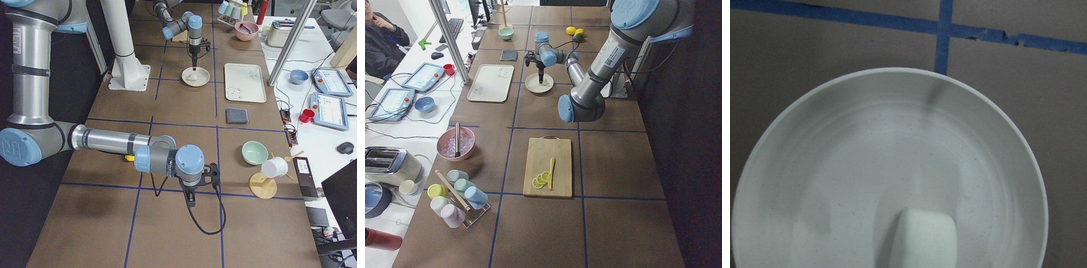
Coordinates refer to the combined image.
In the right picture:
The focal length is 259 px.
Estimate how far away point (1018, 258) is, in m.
0.200
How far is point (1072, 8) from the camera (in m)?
0.220
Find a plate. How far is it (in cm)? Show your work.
Position in the image: (797, 184)
Opposite edges: (744, 167), (1038, 167)
Apparent size = 1038 − 744 = 294 px
Actual size ≈ 21.2 cm
Distance = focal length × actual size / apparent size = 259 × 21.2 / 294 = 18.7 cm
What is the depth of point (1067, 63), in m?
0.223
